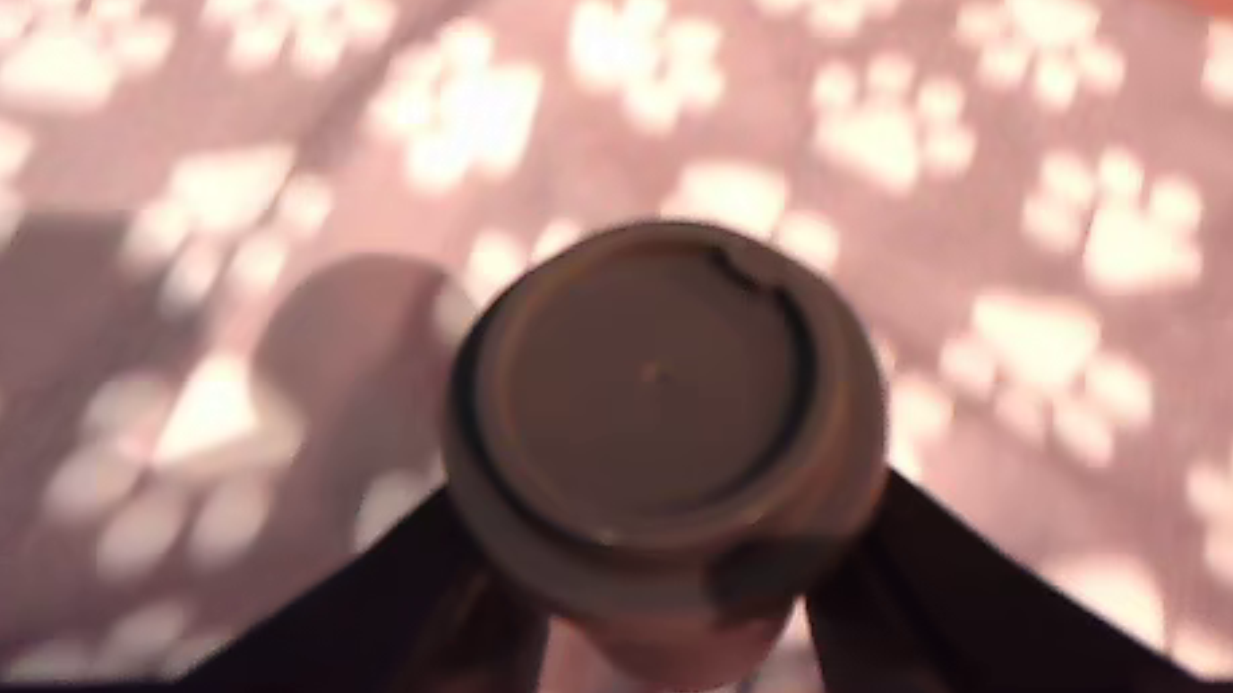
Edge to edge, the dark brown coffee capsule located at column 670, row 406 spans 3.1 centimeters.
